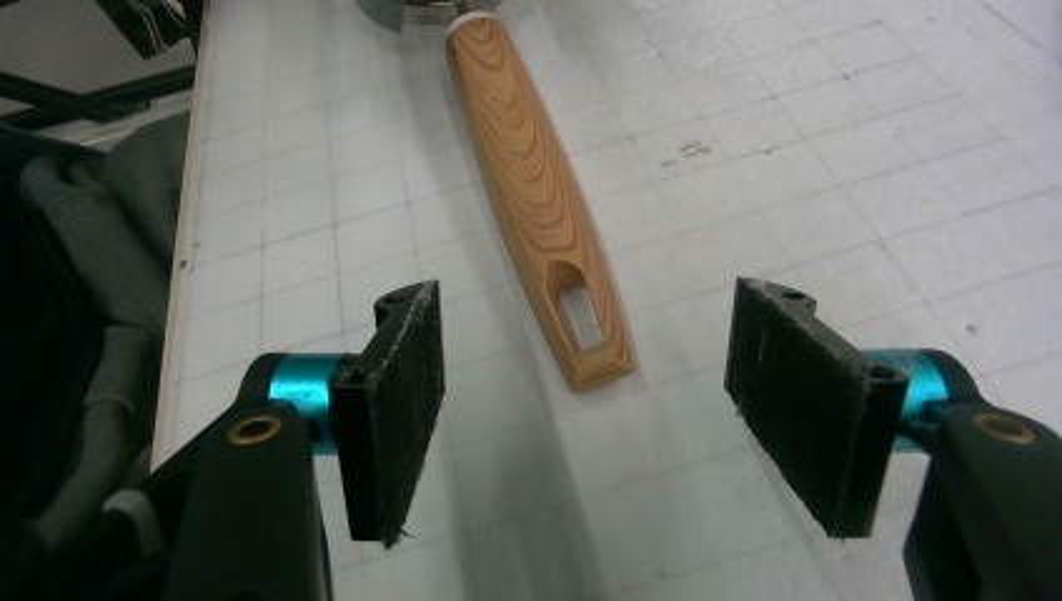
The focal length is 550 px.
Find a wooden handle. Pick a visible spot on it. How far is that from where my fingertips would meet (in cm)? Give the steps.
Where the fingertips would meet: pixel (574, 331), depth ≈ 11.2 cm
Wooden handle: pixel (524, 169), depth ≈ 14.1 cm
Ahead = object depth - fingertip depth = 14.1 - 11.2 = 2.9 cm
Right of the fingertips ≈ -1.1 cm
Down from the fingertips ≈ -4.0 cm
Straight-line distance = √(ahead² + right² + down²) = √(2.9² + (-1.1)² + (-4.0)²) = 5.1 cm
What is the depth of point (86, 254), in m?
0.274
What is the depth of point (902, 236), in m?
0.140
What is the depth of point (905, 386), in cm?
6.2
